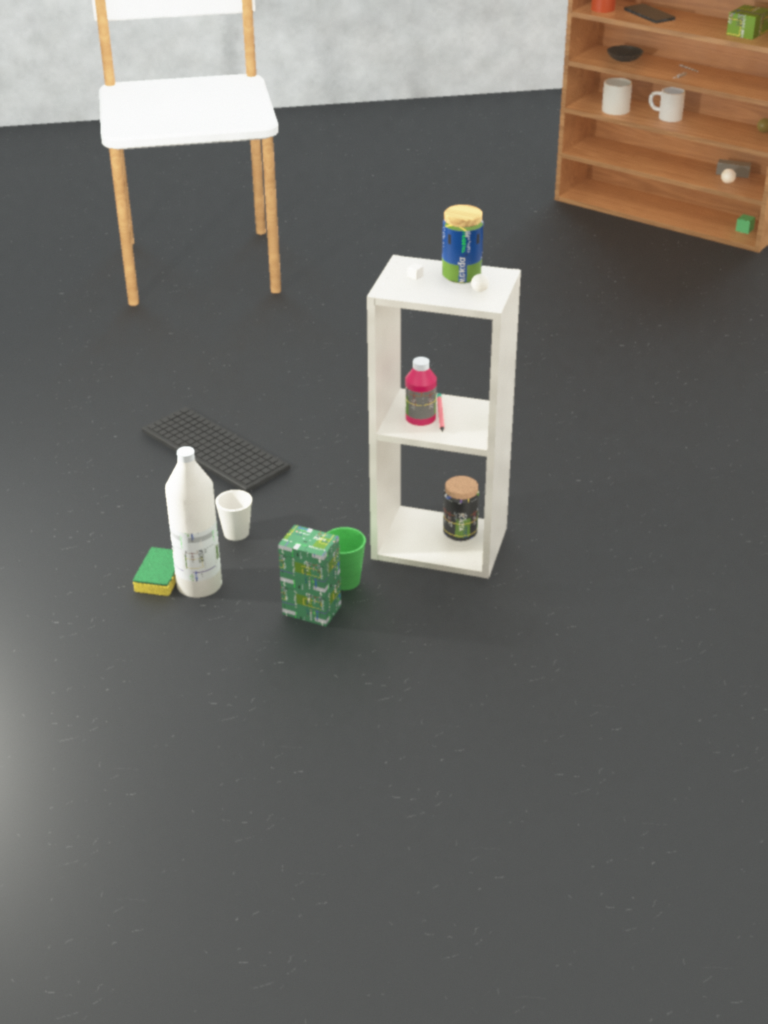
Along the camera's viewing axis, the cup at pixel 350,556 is 271 cm out.
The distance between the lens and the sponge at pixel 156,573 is 277 cm.
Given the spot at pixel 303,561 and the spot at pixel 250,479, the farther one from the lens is the spot at pixel 250,479.
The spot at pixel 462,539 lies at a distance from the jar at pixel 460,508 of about 8 cm.
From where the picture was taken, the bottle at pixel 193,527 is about 266 cm away.
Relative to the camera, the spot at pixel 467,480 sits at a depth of 284 cm.
